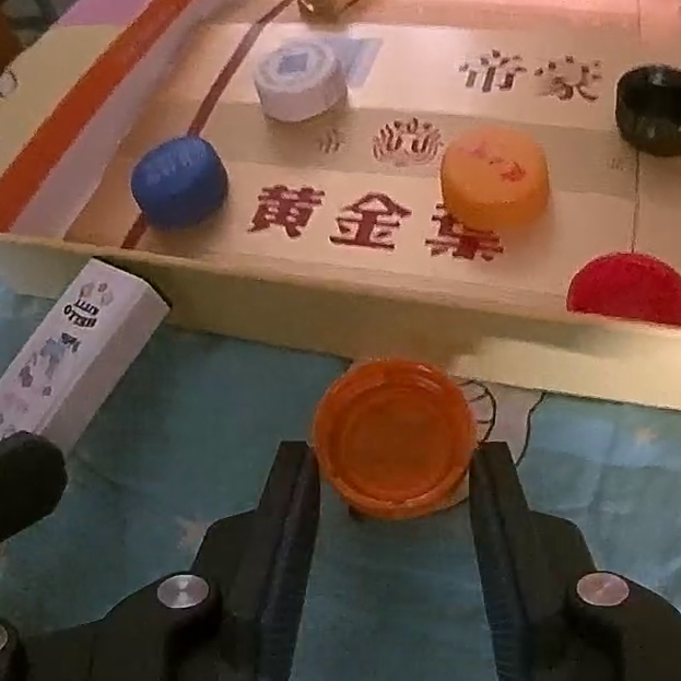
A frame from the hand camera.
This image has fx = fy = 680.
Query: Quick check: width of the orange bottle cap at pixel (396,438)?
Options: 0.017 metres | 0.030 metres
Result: 0.030 metres
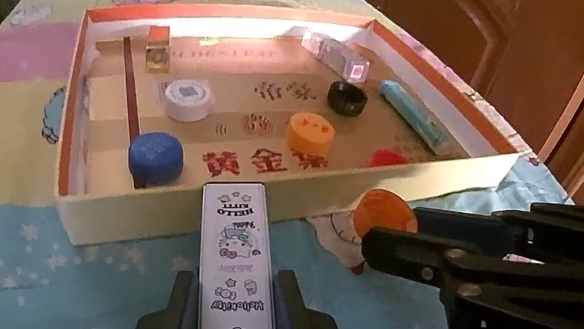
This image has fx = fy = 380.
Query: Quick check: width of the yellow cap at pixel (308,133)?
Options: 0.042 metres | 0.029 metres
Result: 0.029 metres
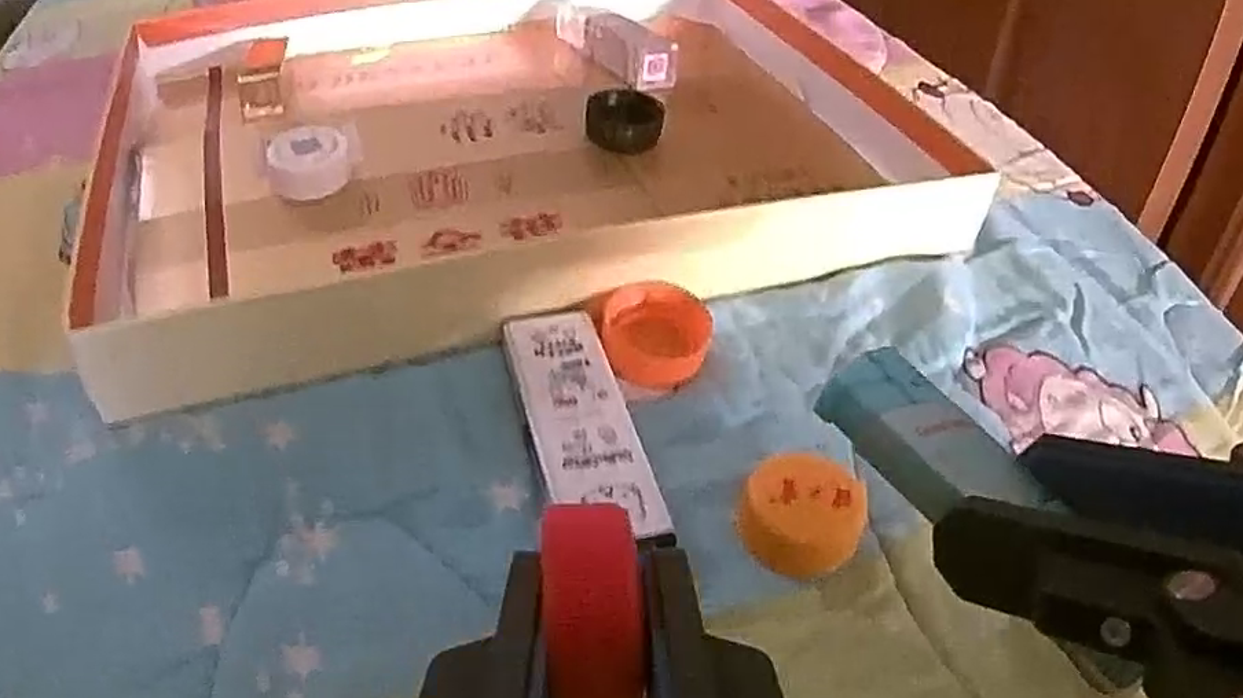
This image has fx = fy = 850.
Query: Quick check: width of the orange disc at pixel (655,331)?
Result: 0.030 metres
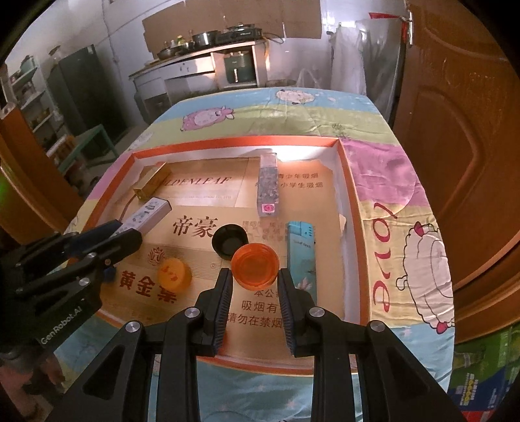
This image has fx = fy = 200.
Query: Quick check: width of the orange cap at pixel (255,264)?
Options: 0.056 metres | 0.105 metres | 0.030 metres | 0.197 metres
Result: 0.030 metres
